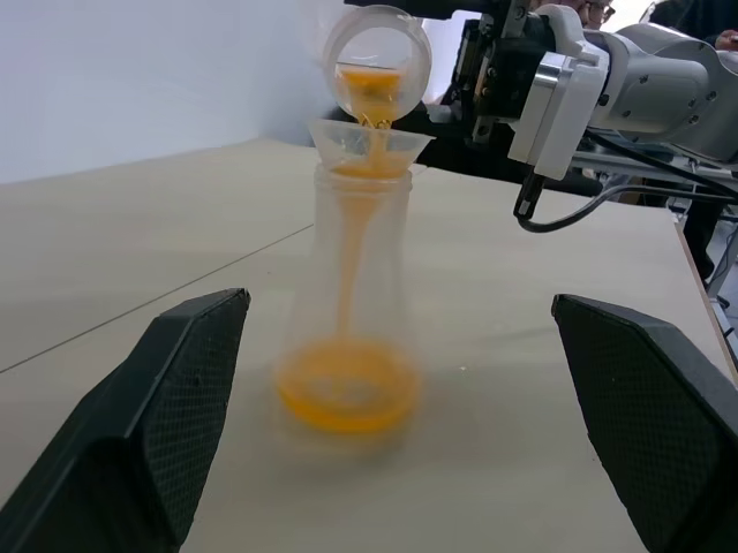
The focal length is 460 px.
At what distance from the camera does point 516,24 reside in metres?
0.205

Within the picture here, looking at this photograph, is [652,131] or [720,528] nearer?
[720,528]

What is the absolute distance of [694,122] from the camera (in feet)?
0.876

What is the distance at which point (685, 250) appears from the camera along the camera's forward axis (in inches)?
22.18

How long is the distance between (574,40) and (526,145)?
5.4cm

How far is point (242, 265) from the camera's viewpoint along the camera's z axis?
410 mm

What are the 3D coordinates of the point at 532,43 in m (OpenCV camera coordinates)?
(0.076, -0.109, 0.208)

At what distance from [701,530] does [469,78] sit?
0.215 m

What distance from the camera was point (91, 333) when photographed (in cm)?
29.5

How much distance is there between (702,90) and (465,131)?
14.5 centimetres

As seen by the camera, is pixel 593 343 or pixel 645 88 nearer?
pixel 593 343

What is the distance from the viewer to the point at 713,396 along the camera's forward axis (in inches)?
2.40

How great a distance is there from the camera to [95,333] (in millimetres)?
296

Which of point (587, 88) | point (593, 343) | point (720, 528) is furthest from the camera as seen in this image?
point (587, 88)

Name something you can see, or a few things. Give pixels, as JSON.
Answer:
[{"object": "small clear funnel", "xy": [371, 142]}]

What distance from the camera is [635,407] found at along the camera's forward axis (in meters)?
0.073

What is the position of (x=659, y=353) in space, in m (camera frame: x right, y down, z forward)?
(0.045, 0.011, 0.069)

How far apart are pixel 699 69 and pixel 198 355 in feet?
1.005
